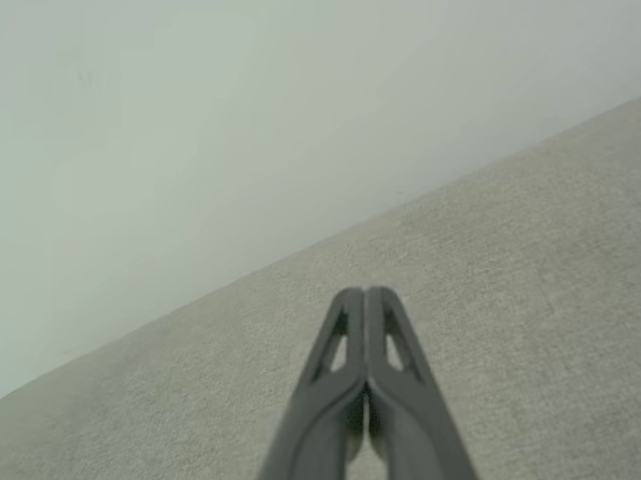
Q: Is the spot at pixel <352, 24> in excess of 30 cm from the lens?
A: yes
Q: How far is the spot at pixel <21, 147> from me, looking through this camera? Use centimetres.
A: approximately 74.9 cm
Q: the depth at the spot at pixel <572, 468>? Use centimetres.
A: approximately 18.8 cm
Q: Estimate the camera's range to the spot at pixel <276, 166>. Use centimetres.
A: approximately 69.9 cm
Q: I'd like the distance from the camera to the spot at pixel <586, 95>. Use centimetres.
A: approximately 59.6 cm
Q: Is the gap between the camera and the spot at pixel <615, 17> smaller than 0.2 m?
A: no
